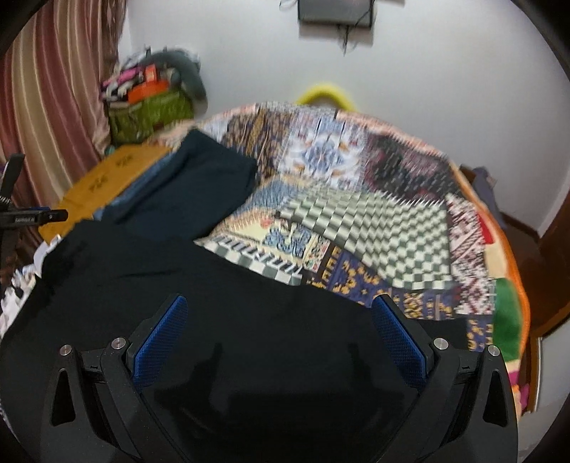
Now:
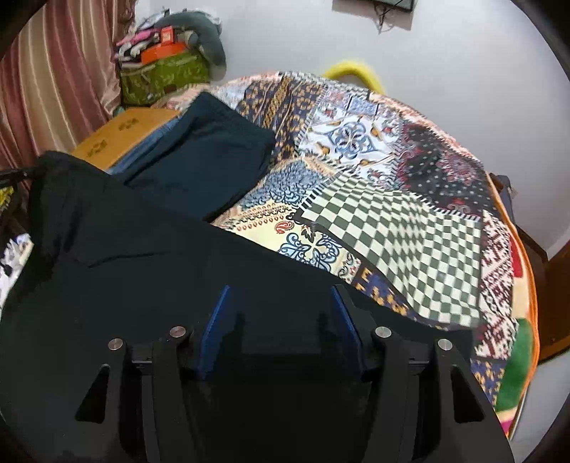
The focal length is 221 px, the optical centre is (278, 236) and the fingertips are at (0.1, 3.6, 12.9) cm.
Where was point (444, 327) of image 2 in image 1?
[420, 293]
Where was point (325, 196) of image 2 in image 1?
[298, 200]
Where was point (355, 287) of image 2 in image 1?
[326, 262]
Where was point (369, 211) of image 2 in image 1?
[336, 207]
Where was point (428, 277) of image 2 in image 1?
[398, 256]
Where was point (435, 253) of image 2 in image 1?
[403, 236]
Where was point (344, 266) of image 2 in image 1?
[316, 245]
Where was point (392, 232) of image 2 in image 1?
[358, 220]
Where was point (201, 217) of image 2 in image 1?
[202, 229]
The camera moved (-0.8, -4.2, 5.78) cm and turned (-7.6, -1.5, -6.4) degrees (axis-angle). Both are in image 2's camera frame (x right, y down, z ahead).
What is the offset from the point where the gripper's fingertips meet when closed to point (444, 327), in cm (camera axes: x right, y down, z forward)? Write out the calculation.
Match in image 1: (420, 293)
Lens distortion: too large to triangulate
Depth by eye: about 18.3 cm
Right of the camera: about 19.0 cm
Down from the camera: about 10.4 cm
Offset = (right, down, depth) - fingertips = (19.0, 10.4, 18.3) - (0.1, 3.6, 12.9) = (18.9, 6.8, 5.4) cm
Would closing now pinch that exact spot? no
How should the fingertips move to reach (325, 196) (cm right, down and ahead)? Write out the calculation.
Match in image 1: (298, 200)
Lens distortion: small
Corrected for the turn = (298, 200) rotated by (7.6, 1.5, 6.4) degrees = (310, 172)
Shift in y = 172 - 196 = -24 px
Pixels from centre = 172 - 236 = -64 px
Depth = (focal length * move down - pixels from centre * move ahead) / shift = (221 * (-4.2) - (-64) * 5.78) / (-24) = (-928.2 - (-369.92)) / (-24) = -558.28 / (-24) = 23.3 cm
Right of the camera: about 5.1 cm
Down from the camera: about -4.3 cm
Offset = (right, down, depth) - fingertips = (5.1, -4.3, 23.3) - (0.1, 3.6, 12.9) = (5.0, -7.9, 10.4) cm
Would closing now pinch that exact spot? no
